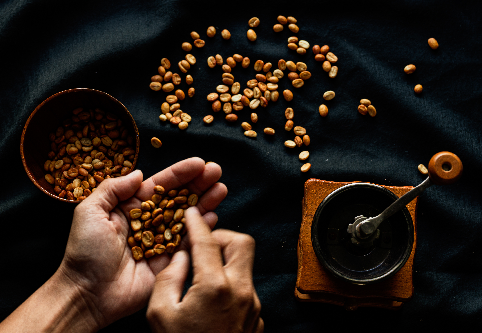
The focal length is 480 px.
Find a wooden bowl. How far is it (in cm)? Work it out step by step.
Location: (55, 120)
Edge pixels: (22, 158), (112, 97)
Span in pixels = sqrt((112 - 22)^2 + (158 - 97)^2) = 109 px
Actual span: about 10.5 cm
Distance from the camera = focal length * actual span / span in pixels = 480 * 10.5 / 109 = 46.2 cm
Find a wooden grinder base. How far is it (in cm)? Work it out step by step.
Location: (334, 286)
Edge pixels: (303, 198), (392, 309)
Span in pixels = sqrt((392 - 303)^2 + (309 - 198)^2) = 142 px
Actual span: about 13.3 cm
Distance from the camera = focal length * actual span / span in pixels = 480 * 13.3 / 142 = 45.0 cm
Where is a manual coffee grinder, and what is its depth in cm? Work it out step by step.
Location: (362, 239)
Edge pixels: (301, 300), (447, 153)
Span in pixels = sqrt((447 - 301)^2 + (300 - 153)^2) = 207 px
Actual span: about 19.2 cm
Distance from the camera = focal length * actual span / span in pixels = 480 * 19.2 / 207 = 44.5 cm
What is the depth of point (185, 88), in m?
0.514
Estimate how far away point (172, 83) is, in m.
0.512
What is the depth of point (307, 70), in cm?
51.8
